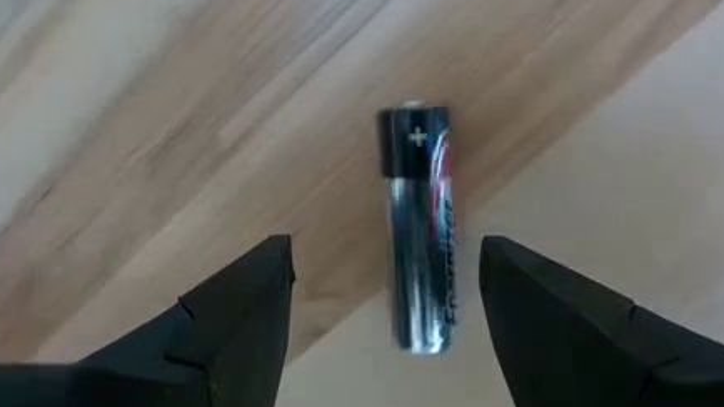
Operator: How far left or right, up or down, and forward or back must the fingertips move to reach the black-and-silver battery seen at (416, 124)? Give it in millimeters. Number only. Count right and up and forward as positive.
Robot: [+5, +28, +5]
